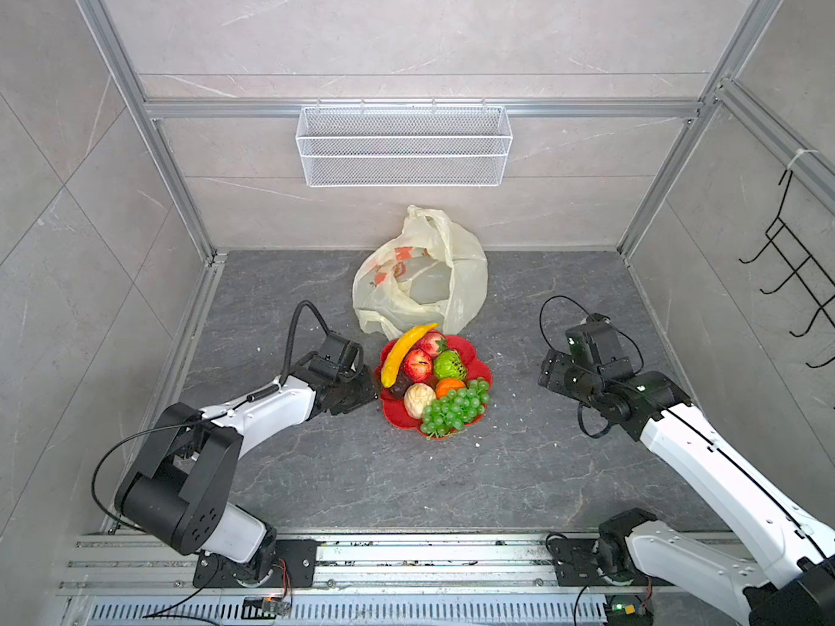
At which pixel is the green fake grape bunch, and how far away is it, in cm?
(452, 412), 82.9 cm
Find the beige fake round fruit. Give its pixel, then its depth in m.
(415, 398), 0.875 m
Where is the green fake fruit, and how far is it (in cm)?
(449, 364), 92.6 cm
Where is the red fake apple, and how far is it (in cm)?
(418, 366), 92.7 cm
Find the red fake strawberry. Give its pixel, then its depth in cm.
(434, 343), 94.6 cm
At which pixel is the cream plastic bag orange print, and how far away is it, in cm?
(433, 273), 117.2 cm
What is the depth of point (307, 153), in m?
0.896
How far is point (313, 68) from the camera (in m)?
0.879
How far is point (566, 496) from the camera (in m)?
0.828
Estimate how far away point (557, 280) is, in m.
1.169
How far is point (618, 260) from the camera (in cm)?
125.3
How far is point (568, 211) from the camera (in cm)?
117.1
